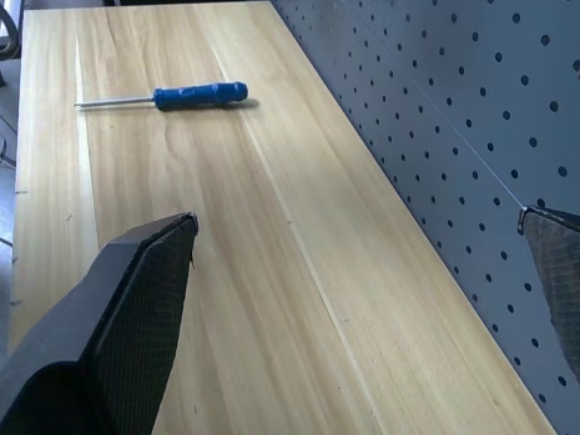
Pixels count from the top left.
the camera and the spot at pixel x=297, y=319 more than 220 mm apart?
(1) No
(2) Yes
Answer:
2
Based on this photo, what's the distance between the spot at pixel x=297, y=319 and the spot at pixel x=161, y=125?
(1) 112 mm
(2) 233 mm
Answer:
2
How much depth separates the spot at pixel x=89, y=410 from the spot at pixel x=161, y=125?
(1) 390 mm
(2) 845 mm
(3) 1243 mm
(4) 574 mm
Answer:
1
does the spot at pixel x=58, y=64 sit closer to the lens than the spot at pixel x=433, y=34 does
(1) No
(2) Yes
Answer:
1
how far away is the spot at pixel x=503, y=237 from the camera in this shot
(1) 313 mm
(2) 555 mm
(3) 176 mm
(4) 985 mm
Answer:
1
Find the distance between the spot at pixel x=439, y=20 and the camera.
(1) 699 mm
(2) 328 mm
Answer:
2
